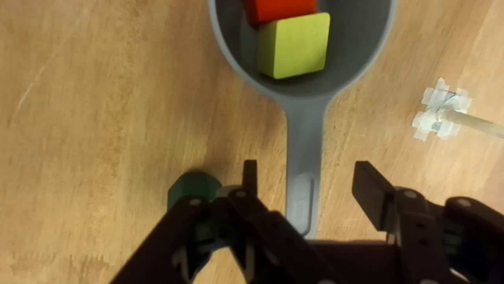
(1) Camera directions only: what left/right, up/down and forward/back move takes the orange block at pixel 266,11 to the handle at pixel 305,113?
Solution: Right: 0.7 inches; down: 2.1 inches; back: 0.3 inches.
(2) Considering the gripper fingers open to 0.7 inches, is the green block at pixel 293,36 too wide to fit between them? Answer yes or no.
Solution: Yes.
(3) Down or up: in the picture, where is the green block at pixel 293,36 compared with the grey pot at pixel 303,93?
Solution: Up.
